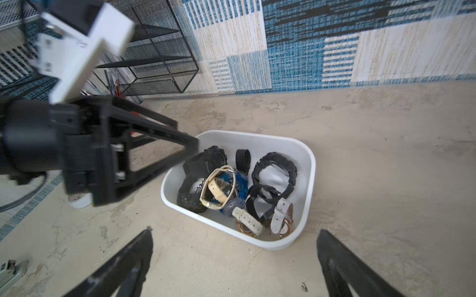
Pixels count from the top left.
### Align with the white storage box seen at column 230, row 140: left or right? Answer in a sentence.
Measured against the claw, the white storage box lies left.

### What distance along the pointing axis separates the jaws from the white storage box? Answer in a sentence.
The fingertips would come level with the white storage box after a forward move of 25.9 cm.

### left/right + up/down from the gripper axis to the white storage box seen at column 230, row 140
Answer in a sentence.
The in-plane displacement from the gripper axis to the white storage box seen at column 230, row 140 amounts to 1.2 cm to the left and 5.9 cm down.

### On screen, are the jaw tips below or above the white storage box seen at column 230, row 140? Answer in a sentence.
The jaw tips appear below the white storage box seen at column 230, row 140 in the picture.

